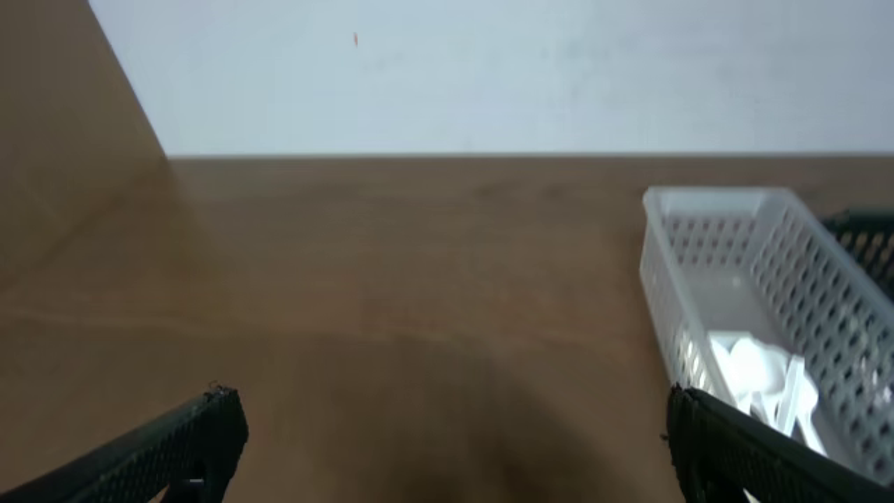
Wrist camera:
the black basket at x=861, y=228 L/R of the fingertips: right
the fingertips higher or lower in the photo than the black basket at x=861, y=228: lower
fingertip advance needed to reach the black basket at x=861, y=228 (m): 0.274
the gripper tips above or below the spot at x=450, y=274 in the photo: below
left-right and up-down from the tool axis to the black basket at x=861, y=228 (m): 0.342 to the right / 0.074 down
